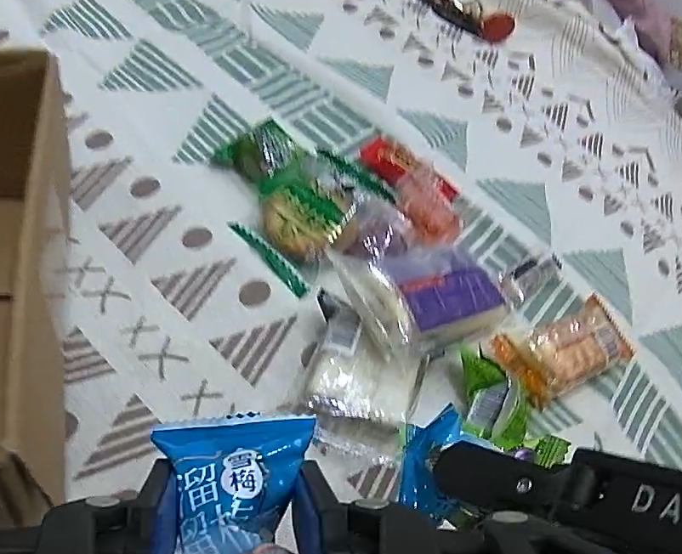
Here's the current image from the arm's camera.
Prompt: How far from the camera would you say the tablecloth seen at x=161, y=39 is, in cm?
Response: 45.0 cm

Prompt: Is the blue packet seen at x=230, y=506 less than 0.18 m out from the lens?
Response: yes

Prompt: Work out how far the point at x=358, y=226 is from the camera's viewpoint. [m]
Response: 0.357 m

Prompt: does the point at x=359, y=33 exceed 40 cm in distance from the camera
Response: yes

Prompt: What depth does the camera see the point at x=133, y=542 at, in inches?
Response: 3.7 in

